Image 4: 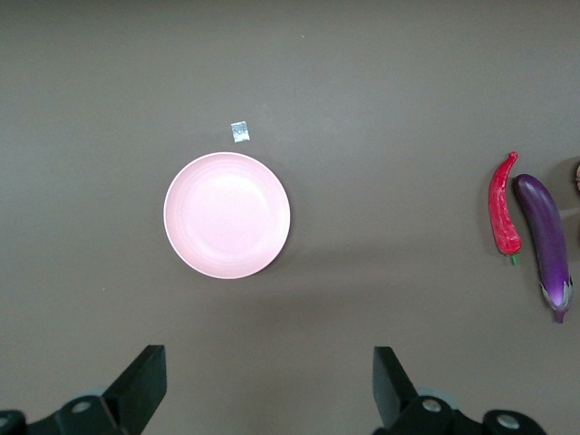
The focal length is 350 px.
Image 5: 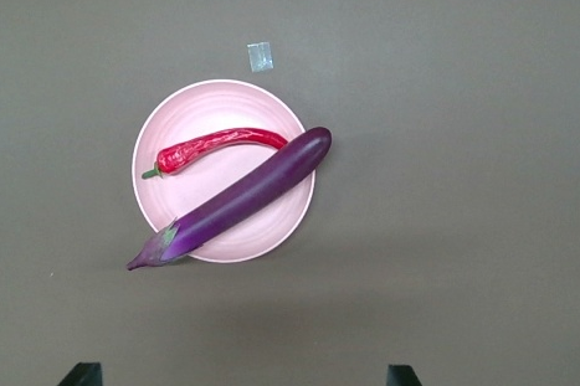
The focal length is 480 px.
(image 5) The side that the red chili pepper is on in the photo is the left.
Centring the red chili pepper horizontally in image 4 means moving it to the left.
